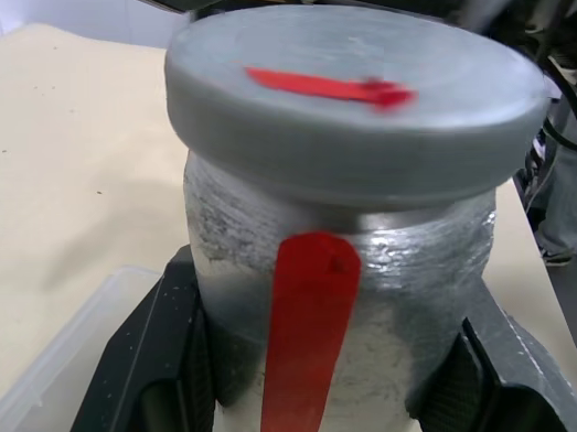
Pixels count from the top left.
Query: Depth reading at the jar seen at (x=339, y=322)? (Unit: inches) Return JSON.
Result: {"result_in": 2.2}
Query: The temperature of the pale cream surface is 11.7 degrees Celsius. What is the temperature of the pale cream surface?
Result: The pale cream surface is at 11.7 degrees Celsius.
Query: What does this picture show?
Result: A close-up of a silvery container with a grey lid and red markings between dark gripper fingers, above a pale cream surface.
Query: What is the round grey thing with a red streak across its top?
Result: A lid
